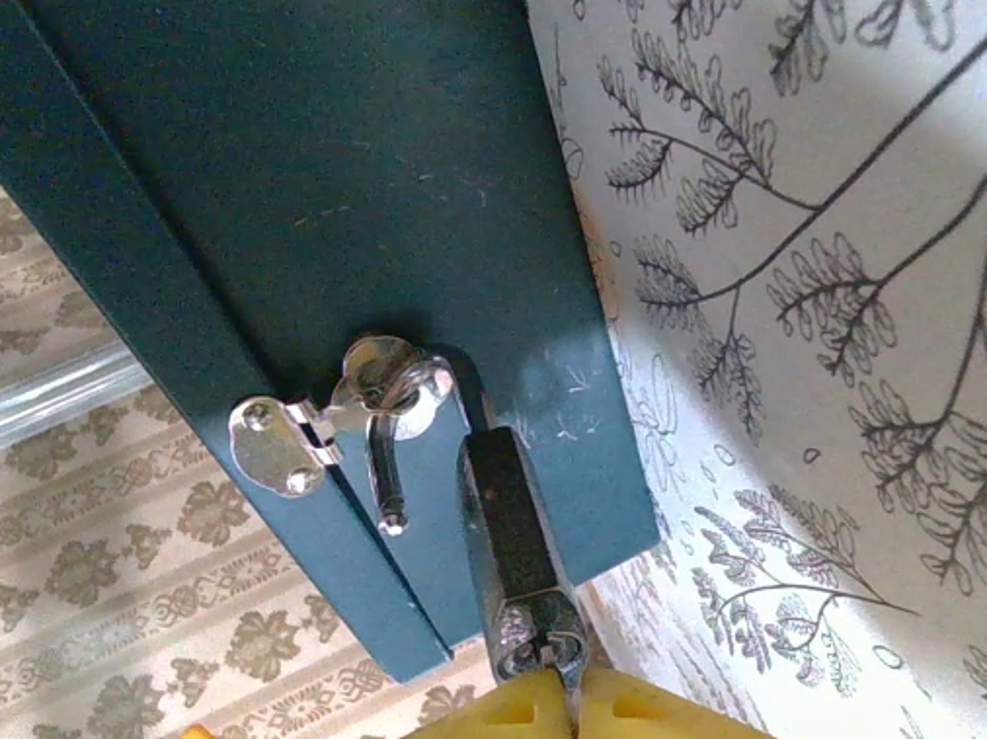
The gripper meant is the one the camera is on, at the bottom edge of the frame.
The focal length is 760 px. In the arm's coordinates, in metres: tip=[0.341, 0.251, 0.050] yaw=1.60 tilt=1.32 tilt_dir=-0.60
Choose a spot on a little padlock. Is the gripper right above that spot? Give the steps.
Little padlock: at (510, 531)
Going straight down, the gripper lands at: (838, 586)
Offset right in the picture ≈ -0.025 m
Offset up in the picture ≈ -0.006 m (measured in the arm's xy plane; from this camera angle, the point appears above the landing spot)
Picture right, in the arm's axes = (cos(yaw), sin(yaw)) = (cos(1.60), sin(1.60)) = (-0.029, 1.000)
Picture up, in the arm's axes = (-sin(yaw), cos(yaw)) = (-1.000, -0.029)
Move = offset right · picture right + offset up · picture up = -0.025 · (-0.029, 1.000) + (-0.006) · (-1.000, -0.029) = (0.007, -0.025) m
Target = tip + move = (0.341, 0.251) + (0.007, -0.025) = (0.348, 0.226) m
Distance to move = √(0.007² + (-0.025)²) = 0.026 m
Lined up (within 0.02 m)? 0.026 ≥ 0.02, so no
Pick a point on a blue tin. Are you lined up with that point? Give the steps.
Blue tin: at (287, 153)
Going straight down, the gripper lands at: (838, 586)
Offset right in the picture ≈ -0.085 m
Offset up in the picture ≈ 0.004 m
Picture right, in the arm's axes = (cos(yaw), sin(yaw)) = (cos(1.60), sin(1.60)) = (-0.029, 1.000)
Picture up, in the arm's axes = (-sin(yaw), cos(yaw)) = (-1.000, -0.029)
Move = offset right · picture right + offset up · picture up = -0.085 · (-0.029, 1.000) + 0.004 · (-1.000, -0.029) = (-0.002, -0.085) m
Target = tip + move = (0.341, 0.251) + (-0.002, -0.085) = (0.339, 0.166) m
Distance to move = √((-0.002)² + (-0.085)²) = 0.085 m
Lined up (within 0.02 m)? 0.085 ≥ 0.02, so no
